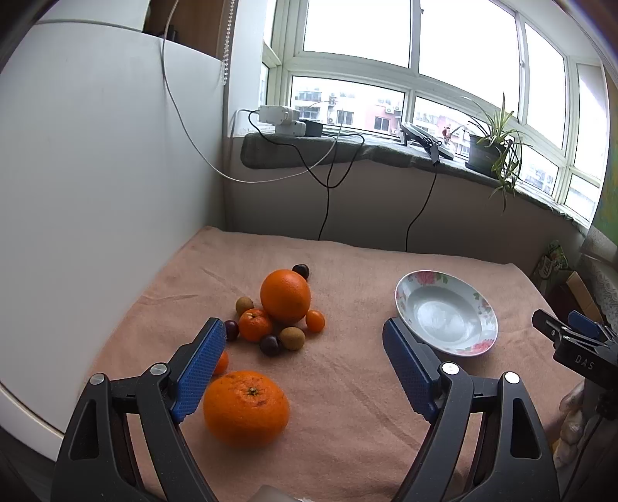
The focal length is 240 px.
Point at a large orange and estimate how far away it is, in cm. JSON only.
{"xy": [284, 293], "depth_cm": 27.7}
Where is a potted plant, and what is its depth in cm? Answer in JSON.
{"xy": [494, 152], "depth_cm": 43.7}
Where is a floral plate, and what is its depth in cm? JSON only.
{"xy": [445, 312], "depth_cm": 32.1}
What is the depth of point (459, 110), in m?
0.975
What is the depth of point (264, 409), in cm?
15.6
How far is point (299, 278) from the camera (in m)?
0.298
